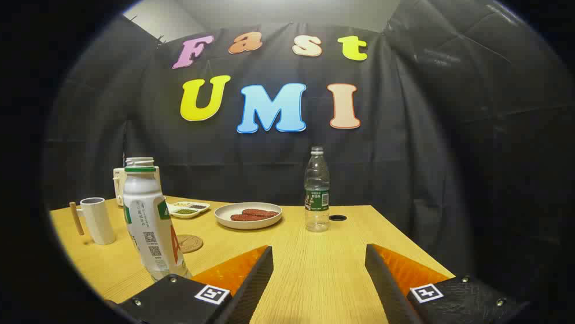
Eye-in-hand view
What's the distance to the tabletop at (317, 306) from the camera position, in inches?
Approx. 6.0 in
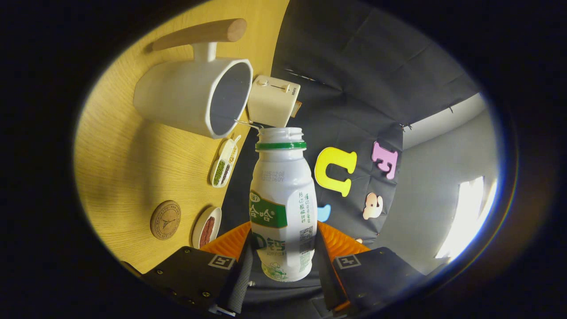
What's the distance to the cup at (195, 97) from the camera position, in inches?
Approx. 2.7 in
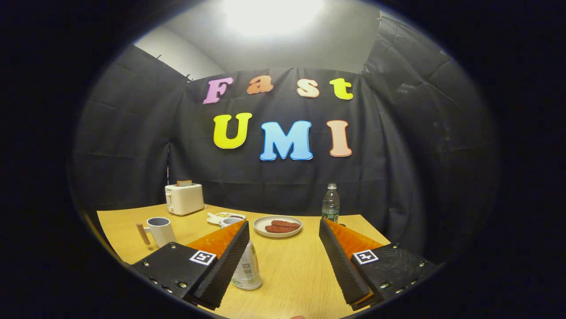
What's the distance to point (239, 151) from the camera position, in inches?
Approx. 38.5 in
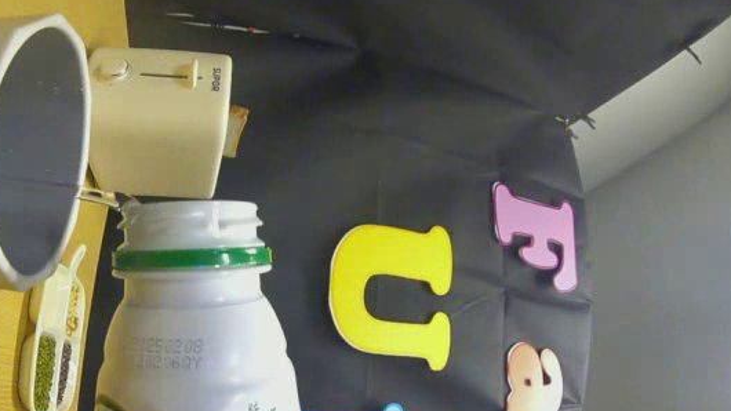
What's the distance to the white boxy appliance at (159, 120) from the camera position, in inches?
Approx. 16.5 in
